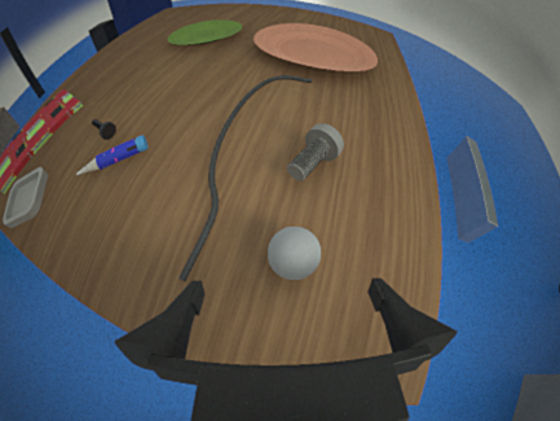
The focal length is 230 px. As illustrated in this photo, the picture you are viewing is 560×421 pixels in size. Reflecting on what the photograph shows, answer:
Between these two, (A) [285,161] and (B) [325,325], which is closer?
(B) [325,325]

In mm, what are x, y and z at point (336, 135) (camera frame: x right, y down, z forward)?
(54, -71, 207)

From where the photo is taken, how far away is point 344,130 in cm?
26.3

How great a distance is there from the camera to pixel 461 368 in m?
0.715

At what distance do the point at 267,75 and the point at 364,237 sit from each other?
0.874ft

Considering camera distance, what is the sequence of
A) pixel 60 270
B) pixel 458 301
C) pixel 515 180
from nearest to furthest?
pixel 60 270
pixel 458 301
pixel 515 180

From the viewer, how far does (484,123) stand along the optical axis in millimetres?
1697

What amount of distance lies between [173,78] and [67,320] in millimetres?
1176

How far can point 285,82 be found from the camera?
0.301 metres

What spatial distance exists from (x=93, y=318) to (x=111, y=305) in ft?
3.163

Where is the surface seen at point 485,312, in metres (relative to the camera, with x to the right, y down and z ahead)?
(1.173, 0.541, 0.847)

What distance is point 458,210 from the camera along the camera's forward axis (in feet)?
3.556

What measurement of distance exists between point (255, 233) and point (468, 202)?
1348 mm

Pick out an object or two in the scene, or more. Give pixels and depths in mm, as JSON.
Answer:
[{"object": "bolt", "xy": [316, 150], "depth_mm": 208}, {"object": "ball", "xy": [294, 253], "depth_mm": 150}, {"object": "marker", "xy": [117, 154], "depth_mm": 208}, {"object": "plate", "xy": [316, 47], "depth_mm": 366}, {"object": "tray", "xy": [23, 198], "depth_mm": 186}]

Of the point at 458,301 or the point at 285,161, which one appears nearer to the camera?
the point at 285,161

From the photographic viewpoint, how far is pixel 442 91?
1811 millimetres

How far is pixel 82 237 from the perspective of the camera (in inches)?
6.97

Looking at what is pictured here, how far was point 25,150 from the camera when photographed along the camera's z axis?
0.710 ft
